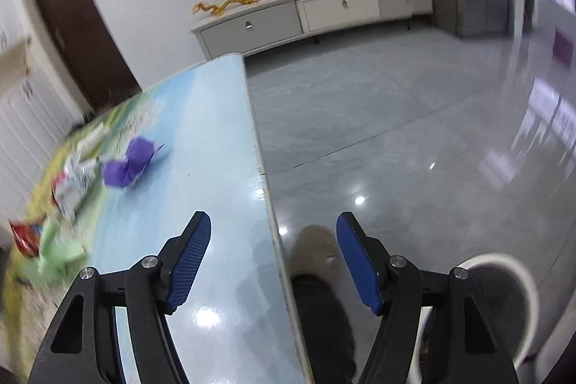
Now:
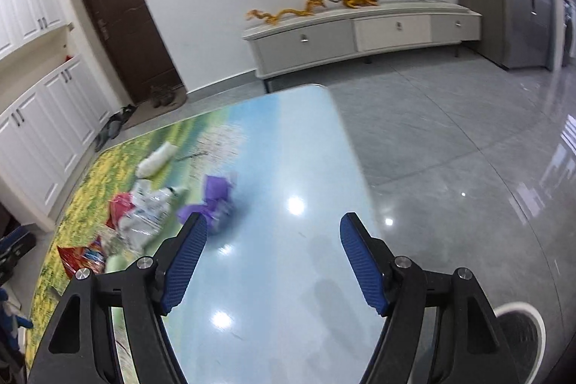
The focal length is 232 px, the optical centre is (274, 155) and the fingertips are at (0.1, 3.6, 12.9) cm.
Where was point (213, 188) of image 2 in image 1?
[128, 151]
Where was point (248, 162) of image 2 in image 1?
[161, 125]
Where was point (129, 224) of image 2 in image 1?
[62, 194]
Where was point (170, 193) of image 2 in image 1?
[95, 162]
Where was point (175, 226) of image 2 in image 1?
[100, 190]
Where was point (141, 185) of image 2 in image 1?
[72, 157]
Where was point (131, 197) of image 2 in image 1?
[64, 169]
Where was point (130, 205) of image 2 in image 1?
[63, 176]
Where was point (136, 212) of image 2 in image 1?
[67, 181]
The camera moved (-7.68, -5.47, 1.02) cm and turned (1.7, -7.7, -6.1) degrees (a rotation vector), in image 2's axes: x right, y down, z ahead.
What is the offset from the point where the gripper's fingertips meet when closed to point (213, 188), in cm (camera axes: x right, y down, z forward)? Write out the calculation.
Match in image 1: (128, 151)
Lens distortion: too large to triangulate
Depth ≈ 22.3 cm
Right of the camera ≈ -6.1 cm
Down from the camera ≈ 3.2 cm
From the fingertips = (right, down, depth) − fingertips = (-6.1, 3.2, 22.3) − (0.1, 3.6, 12.9) = (-6.2, -0.4, 9.4) cm
Between the fingers? no
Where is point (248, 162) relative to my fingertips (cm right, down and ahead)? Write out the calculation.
Match in image 1: (161, 125)
Lens distortion: too large to triangulate
Depth ≈ 29.4 cm
Right of the camera = (x − centre x) × depth ÷ focal length = (248 − 274) × 29.4 ÷ 232 = -3.3 cm
Down from the camera = (y − centre y) × depth ÷ focal length = (162 − 155) × 29.4 ÷ 232 = 0.9 cm
From the fingertips = (right, down, depth) − fingertips = (-3.3, 0.9, 29.4) − (0.1, 3.6, 12.9) = (-3.4, -2.7, 16.5) cm
Between the fingers? no
